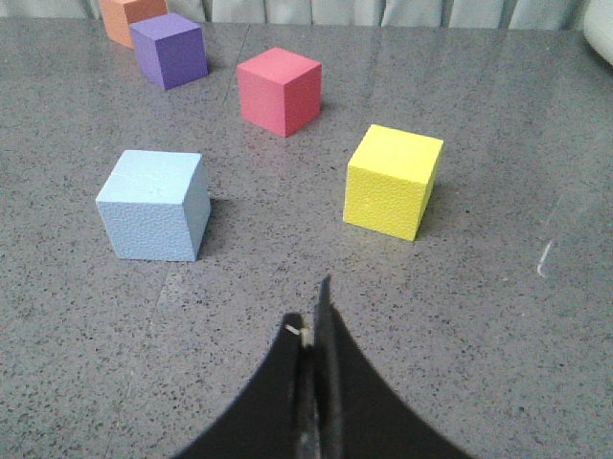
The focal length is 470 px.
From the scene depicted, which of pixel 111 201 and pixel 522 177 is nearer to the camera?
pixel 111 201

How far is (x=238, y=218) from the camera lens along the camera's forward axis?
15.48 inches

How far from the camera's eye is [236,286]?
1.116ft

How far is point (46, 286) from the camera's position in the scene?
13.39 inches

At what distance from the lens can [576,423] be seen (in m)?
0.269

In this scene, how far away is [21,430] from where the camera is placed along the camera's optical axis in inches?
10.42

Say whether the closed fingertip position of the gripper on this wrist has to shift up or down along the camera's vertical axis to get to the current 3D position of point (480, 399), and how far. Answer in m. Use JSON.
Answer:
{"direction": "down", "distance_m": 0.074}

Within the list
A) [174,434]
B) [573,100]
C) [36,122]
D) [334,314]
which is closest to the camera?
[334,314]

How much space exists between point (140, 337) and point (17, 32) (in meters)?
0.586

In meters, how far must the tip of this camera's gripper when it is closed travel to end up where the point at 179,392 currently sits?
0.195

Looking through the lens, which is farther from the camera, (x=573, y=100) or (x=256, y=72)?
(x=573, y=100)

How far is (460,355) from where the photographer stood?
0.985 ft

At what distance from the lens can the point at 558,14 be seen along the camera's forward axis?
684 millimetres

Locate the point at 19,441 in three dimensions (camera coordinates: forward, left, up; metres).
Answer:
(0.261, 0.156, -0.123)

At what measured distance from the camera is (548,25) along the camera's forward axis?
693mm

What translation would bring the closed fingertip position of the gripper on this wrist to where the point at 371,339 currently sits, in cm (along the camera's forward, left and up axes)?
(19.2, -4.1, -4.7)

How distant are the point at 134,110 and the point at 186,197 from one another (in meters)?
0.242

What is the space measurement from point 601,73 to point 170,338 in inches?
23.45

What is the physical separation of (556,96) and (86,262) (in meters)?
0.522

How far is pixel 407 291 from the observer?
1.106ft

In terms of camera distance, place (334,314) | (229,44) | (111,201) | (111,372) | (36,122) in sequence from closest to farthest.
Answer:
(334,314) < (111,372) < (111,201) < (36,122) < (229,44)

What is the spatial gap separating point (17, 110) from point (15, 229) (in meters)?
0.202

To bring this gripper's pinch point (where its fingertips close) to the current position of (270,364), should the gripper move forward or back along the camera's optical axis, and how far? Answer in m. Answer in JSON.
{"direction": "back", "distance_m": 0.029}

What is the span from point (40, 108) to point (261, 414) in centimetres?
55.1

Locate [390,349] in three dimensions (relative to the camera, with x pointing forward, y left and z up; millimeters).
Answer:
(303, -56, -84)

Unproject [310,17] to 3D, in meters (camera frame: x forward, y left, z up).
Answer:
(0.706, -0.011, 0.299)

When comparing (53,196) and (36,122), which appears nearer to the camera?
(53,196)
